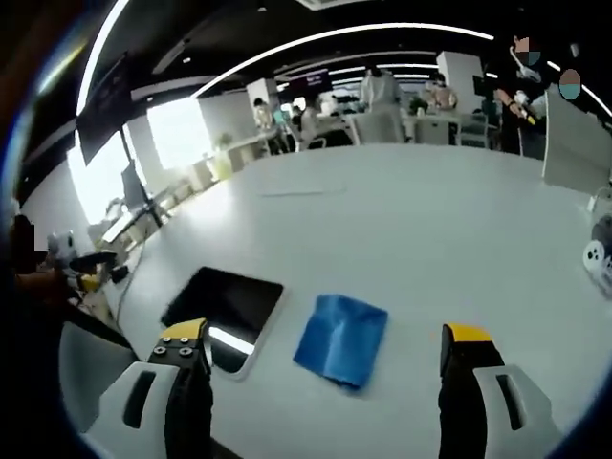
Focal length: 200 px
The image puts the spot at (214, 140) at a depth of 4.56 m.
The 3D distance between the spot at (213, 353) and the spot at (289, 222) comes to 0.32 m.
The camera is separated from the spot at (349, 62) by 4.25 m.
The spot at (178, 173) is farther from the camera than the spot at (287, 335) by 3.62 m.
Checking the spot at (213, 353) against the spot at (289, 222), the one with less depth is the spot at (213, 353).
